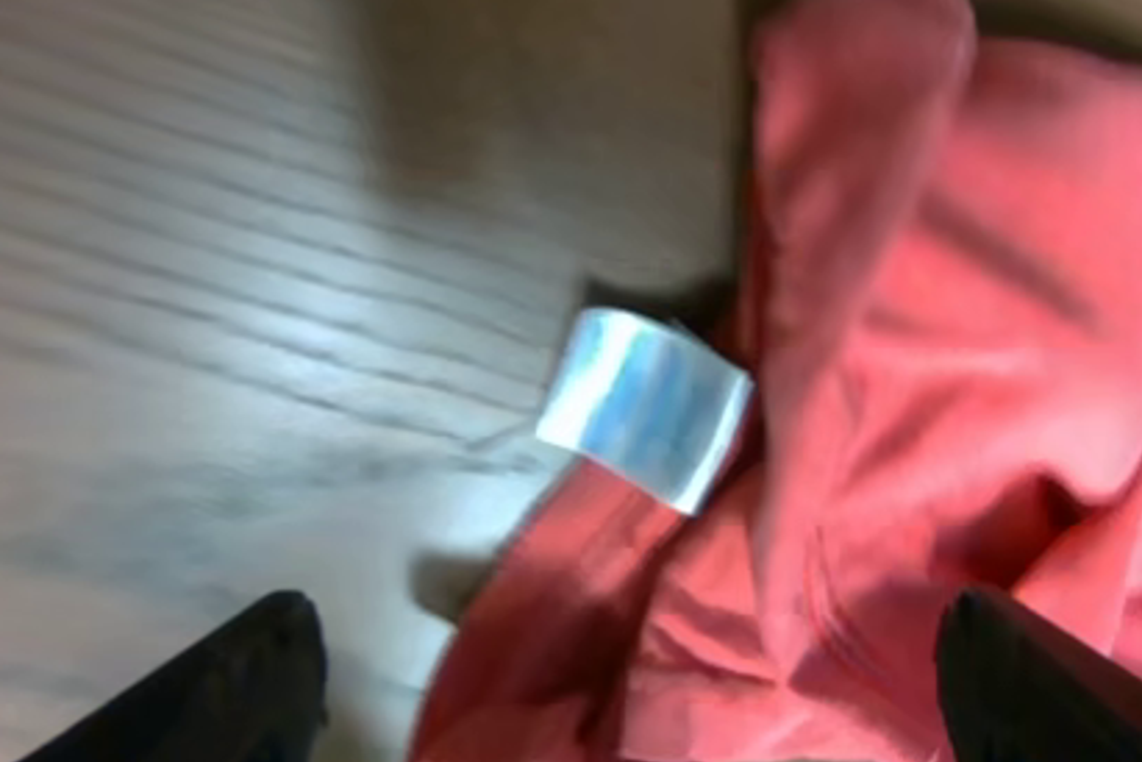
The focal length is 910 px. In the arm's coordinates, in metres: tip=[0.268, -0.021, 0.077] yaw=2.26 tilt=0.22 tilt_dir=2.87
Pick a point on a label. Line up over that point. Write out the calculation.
Label: at (646, 404)
Spot straight below the gripper: (547, 340)
Error right in the picture ≈ 0.019 m
Error up in the picture ≈ -0.010 m
Picture right, in the arm's axes = (cos(yaw), sin(yaw)) = (cos(2.26), sin(2.26)) = (-0.636, 0.772)
Picture up, in the arm's axes = (-sin(yaw), cos(yaw)) = (-0.772, -0.636)
Move = error right * picture right + error up * picture up = 0.019 * (-0.636, 0.772) + (-0.010) * (-0.772, -0.636) = (-0.004, 0.021) m
Target = tip + move = (0.268, -0.021) + (-0.004, 0.021) = (0.264, 0.000) m
Distance to move = sqrt((-0.004)^2 + 0.021^2) = 0.021 m
Lined up before moving (within 0.02 m)? 0.021 >= 0.02, so no
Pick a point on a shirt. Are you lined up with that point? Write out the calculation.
Shirt: at (1071, 426)
Spot straight below the gripper: (547, 340)
Error right in the picture ≈ 0.096 m
Error up in the picture ≈ -0.011 m
Picture right, in the arm's axes = (cos(yaw), sin(yaw)) = (cos(2.26), sin(2.26)) = (-0.636, 0.772)
Picture up, in the arm's axes = (-sin(yaw), cos(yaw)) = (-0.772, -0.636)
Move = error right * picture right + error up * picture up = 0.096 * (-0.636, 0.772) + (-0.011) * (-0.772, -0.636) = (-0.053, 0.081) m
Target = tip + move = (0.268, -0.021) + (-0.053, 0.081) = (0.215, 0.060) m
Distance to move = sqrt((-0.053)^2 + 0.081^2) = 0.097 m
Lined up (within 0.02 m)? 0.097 >= 0.02, so no
